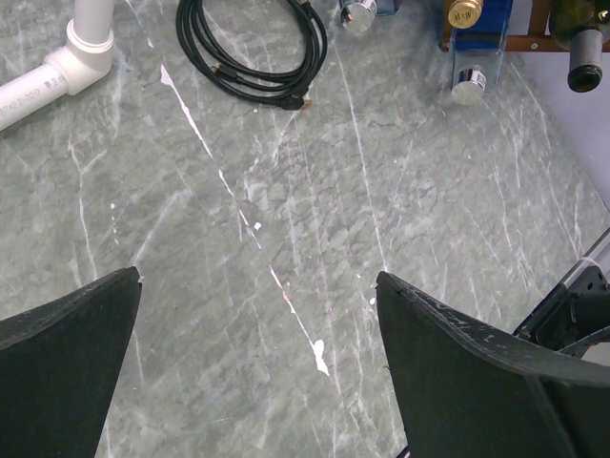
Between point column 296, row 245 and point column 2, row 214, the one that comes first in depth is point column 2, row 214.
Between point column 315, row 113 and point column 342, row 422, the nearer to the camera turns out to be point column 342, row 422.
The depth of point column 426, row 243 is 486mm.
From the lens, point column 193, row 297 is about 338mm away.
